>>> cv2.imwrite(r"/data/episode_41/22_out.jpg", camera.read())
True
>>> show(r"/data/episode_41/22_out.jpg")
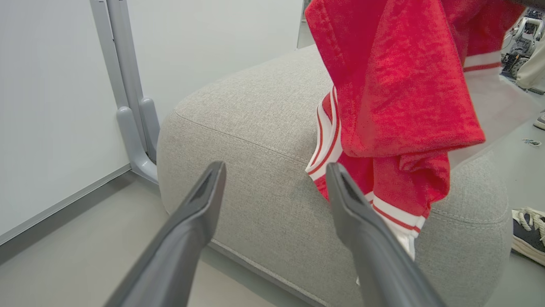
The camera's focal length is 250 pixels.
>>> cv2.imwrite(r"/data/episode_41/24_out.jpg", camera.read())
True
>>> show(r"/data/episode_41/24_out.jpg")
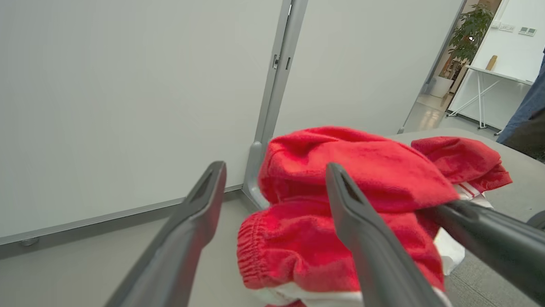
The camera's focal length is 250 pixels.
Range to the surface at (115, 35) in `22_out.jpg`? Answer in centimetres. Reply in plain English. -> The z-distance from the camera to the surface at (115, 35) in `22_out.jpg` is 53.5 centimetres.
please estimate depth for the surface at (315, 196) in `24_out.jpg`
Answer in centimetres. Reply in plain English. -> The depth of the surface at (315, 196) in `24_out.jpg` is 12.6 centimetres.
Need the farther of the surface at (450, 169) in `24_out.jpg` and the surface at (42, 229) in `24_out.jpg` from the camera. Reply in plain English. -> Out of the surface at (450, 169) in `24_out.jpg` and the surface at (42, 229) in `24_out.jpg`, the one further from the camera is the surface at (42, 229) in `24_out.jpg`.
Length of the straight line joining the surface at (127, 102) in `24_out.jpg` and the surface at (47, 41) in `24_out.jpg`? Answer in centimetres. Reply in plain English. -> The distance of the surface at (127, 102) in `24_out.jpg` from the surface at (47, 41) in `24_out.jpg` is about 16.0 centimetres.
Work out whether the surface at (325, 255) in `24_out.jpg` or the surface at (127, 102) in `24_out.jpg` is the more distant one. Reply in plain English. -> Ranking the surface at (325, 255) in `24_out.jpg` and the surface at (127, 102) in `24_out.jpg` by depth, the farther comes out as the surface at (127, 102) in `24_out.jpg`.
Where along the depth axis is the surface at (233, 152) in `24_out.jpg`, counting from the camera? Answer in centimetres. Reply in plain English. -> The surface at (233, 152) in `24_out.jpg` lies at roughly 74.6 centimetres from the camera.
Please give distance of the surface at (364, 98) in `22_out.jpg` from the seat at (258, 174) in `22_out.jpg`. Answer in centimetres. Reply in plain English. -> The estimated distance from the seat at (258, 174) in `22_out.jpg` to the surface at (364, 98) in `22_out.jpg` is 18.4 centimetres.
